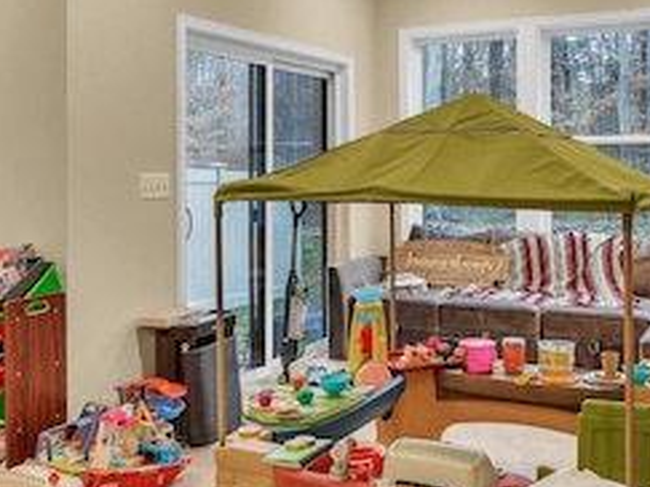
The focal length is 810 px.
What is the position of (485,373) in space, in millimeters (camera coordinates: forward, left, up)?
(2974, -597, -467)

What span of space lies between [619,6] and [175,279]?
329 cm

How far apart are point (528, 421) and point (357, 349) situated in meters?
0.83

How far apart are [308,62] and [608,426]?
11.1 ft

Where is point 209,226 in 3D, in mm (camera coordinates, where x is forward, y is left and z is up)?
(4381, 603, 107)

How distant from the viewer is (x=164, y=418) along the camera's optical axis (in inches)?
140

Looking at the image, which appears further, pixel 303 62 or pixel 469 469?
pixel 303 62

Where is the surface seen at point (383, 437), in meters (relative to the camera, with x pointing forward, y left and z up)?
(3.16, -0.24, -0.73)

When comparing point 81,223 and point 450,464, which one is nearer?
point 450,464

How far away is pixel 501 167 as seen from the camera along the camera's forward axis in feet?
6.08

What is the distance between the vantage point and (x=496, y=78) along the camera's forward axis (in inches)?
219

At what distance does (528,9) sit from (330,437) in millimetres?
3802

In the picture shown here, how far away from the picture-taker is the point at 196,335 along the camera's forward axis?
379 centimetres

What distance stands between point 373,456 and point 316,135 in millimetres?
3431

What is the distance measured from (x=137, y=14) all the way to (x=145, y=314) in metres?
1.37

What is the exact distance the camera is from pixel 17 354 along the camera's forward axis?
10.6ft

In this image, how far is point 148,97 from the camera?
3.75 metres

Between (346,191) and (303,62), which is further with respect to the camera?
(303,62)

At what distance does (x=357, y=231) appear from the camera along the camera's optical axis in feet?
18.6

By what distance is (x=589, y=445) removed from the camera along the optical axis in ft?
7.95

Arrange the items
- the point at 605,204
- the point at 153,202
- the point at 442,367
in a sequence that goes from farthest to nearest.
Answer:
the point at 153,202
the point at 442,367
the point at 605,204

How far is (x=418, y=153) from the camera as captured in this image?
203 cm

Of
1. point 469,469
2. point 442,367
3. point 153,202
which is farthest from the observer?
point 153,202
